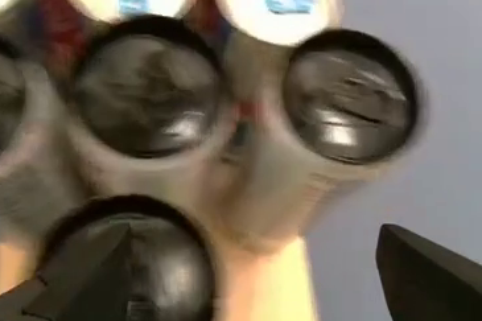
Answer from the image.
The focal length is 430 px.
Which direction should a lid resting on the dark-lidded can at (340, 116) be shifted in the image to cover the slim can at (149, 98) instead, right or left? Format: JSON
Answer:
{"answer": "left"}
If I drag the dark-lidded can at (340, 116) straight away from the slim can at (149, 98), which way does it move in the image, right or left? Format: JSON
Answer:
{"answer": "right"}
